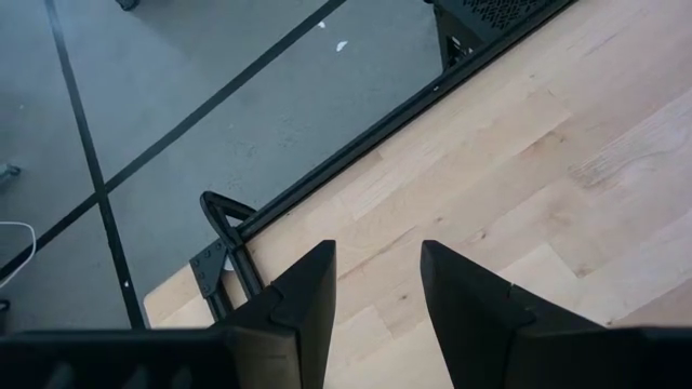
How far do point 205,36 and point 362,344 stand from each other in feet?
6.700

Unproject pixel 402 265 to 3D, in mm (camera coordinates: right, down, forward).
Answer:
(64, 80, 413)

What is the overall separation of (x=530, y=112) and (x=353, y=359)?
0.354m

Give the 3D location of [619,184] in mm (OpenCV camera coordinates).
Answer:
(282, -14, 361)

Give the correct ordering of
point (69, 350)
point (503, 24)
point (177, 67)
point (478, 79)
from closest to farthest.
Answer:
1. point (69, 350)
2. point (478, 79)
3. point (503, 24)
4. point (177, 67)

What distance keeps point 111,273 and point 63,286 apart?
34.9 cm

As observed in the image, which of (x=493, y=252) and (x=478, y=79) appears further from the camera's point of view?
(x=478, y=79)

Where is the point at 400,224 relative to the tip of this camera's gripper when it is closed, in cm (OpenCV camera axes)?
(5.3, 1.3, 31.6)

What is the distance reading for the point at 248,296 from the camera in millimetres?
445

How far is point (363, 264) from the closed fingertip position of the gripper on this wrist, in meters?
0.325

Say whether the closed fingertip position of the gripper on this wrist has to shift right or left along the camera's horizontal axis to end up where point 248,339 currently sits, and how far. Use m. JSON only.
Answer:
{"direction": "left", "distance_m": 0.021}

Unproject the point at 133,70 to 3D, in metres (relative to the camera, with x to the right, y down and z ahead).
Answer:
(-1.296, -0.763, 2.087)

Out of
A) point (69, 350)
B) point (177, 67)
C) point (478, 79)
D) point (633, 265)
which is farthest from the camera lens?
point (177, 67)

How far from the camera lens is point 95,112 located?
211.2cm

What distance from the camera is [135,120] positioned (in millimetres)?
1968

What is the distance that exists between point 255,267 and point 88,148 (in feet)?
7.075

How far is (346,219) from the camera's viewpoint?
1.475 ft

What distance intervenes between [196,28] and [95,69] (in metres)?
0.801

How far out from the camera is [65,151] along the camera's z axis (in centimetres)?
212.0

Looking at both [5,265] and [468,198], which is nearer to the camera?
[468,198]

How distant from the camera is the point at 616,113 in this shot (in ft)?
1.241

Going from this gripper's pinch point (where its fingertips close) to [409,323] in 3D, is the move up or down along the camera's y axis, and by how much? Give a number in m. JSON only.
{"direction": "down", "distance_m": 0.123}

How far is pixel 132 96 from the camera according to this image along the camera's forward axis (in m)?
2.030

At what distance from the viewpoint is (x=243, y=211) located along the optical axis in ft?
1.807

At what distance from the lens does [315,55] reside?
1.645 metres

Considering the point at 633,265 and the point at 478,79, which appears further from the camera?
the point at 478,79

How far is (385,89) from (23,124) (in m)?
2.519
